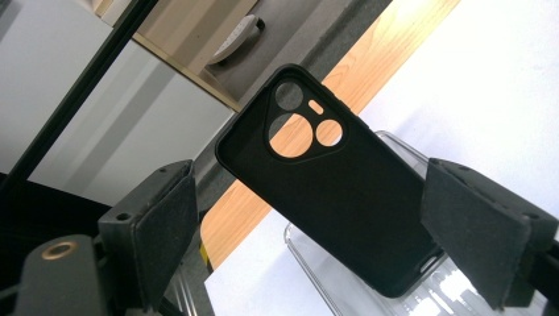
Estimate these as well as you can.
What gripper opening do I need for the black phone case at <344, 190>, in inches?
Just about 3 in.
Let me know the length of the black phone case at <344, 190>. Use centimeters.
Roughly 17 cm at its longest.
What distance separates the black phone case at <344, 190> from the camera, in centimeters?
I'd estimate 19 cm.
